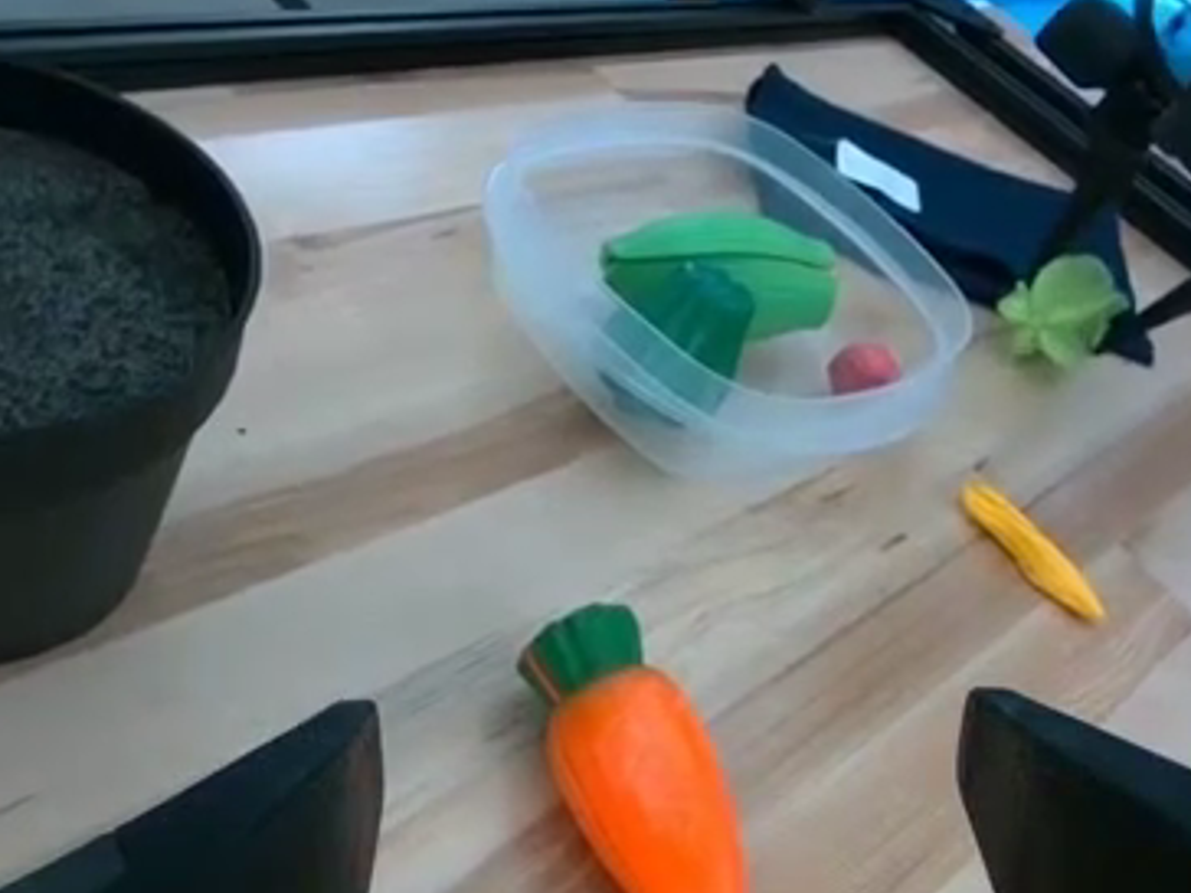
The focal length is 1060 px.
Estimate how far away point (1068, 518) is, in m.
0.439
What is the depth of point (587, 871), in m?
0.272
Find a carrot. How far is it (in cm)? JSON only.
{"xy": [629, 744], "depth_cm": 25.9}
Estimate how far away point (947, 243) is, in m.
0.536
